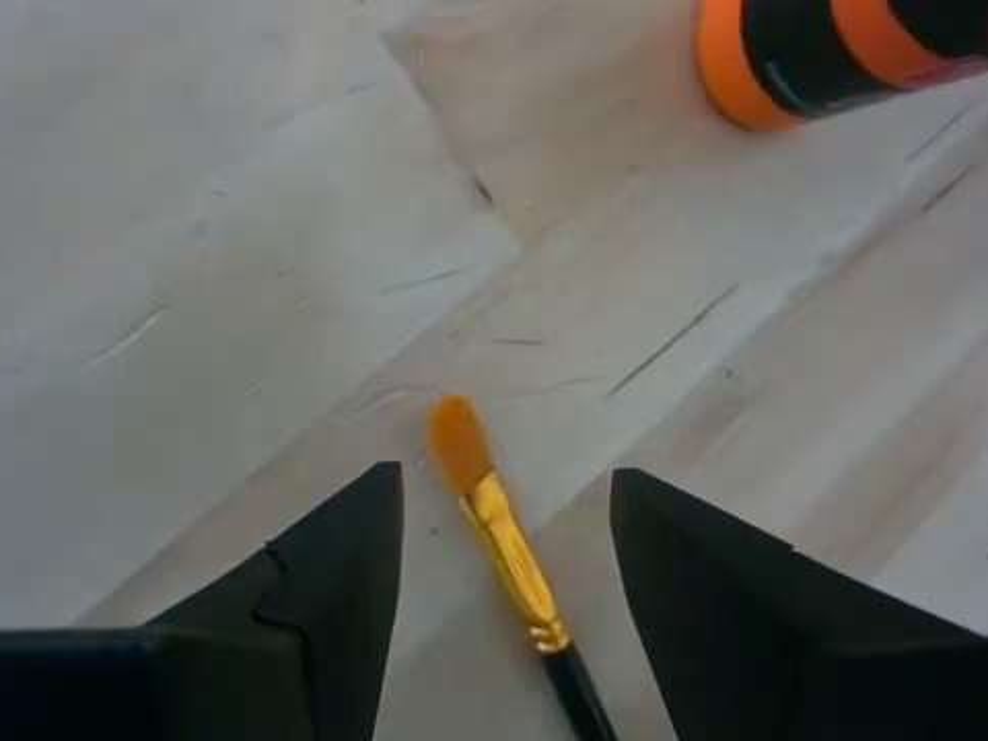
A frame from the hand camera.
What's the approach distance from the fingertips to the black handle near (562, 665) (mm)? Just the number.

10

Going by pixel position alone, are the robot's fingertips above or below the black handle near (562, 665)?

above

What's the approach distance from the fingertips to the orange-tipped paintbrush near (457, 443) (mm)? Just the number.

15

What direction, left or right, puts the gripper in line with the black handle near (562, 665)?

right

